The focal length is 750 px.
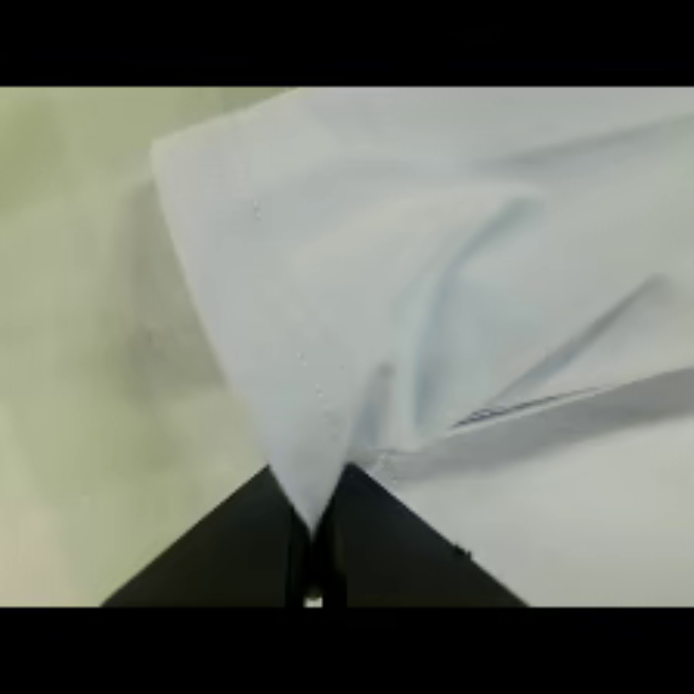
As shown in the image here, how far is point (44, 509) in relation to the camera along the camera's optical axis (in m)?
0.21

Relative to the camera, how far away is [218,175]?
0.627 ft

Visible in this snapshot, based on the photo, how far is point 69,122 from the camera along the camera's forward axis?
18.9 centimetres

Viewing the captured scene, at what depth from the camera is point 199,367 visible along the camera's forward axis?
8.07 inches

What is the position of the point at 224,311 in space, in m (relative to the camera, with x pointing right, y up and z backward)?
(-0.026, 0.013, -0.199)

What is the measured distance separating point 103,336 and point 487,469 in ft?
0.37

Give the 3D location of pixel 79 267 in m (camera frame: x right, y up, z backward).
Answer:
(-0.065, 0.024, -0.198)

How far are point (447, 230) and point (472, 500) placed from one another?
0.08 meters

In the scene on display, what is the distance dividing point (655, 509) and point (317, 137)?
14.4 centimetres

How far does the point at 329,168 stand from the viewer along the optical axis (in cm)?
18.7

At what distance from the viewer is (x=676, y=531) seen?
22.1 centimetres

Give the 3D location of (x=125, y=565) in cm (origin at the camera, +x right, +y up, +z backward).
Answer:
(-5.8, -6.1, -22.0)

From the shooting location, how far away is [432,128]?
0.614ft

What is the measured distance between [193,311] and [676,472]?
0.14 metres

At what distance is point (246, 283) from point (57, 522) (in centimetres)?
9.0

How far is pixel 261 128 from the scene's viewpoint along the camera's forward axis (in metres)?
0.19

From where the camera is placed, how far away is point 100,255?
7.77 inches

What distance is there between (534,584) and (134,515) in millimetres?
120
